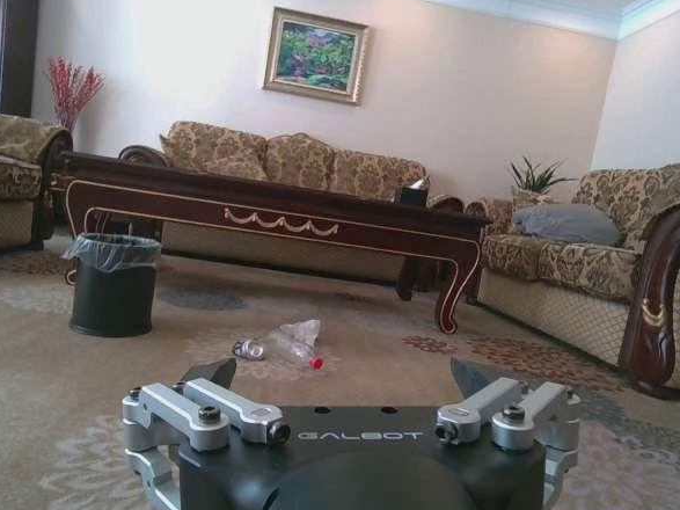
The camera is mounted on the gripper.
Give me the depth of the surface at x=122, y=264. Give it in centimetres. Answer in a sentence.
The z-distance from the camera to the surface at x=122, y=264 is 120 cm.

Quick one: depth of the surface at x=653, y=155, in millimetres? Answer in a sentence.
From the lens, the surface at x=653, y=155 is about 3473 mm away.

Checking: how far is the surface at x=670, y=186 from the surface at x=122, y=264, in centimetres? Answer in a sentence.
The real-world distance between the surface at x=670, y=186 and the surface at x=122, y=264 is approximately 251 cm.

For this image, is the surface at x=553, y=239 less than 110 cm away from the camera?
no

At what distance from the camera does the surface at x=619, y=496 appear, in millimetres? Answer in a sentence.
In camera coordinates, the surface at x=619, y=496 has a depth of 829 mm.

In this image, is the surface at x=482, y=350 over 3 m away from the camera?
no

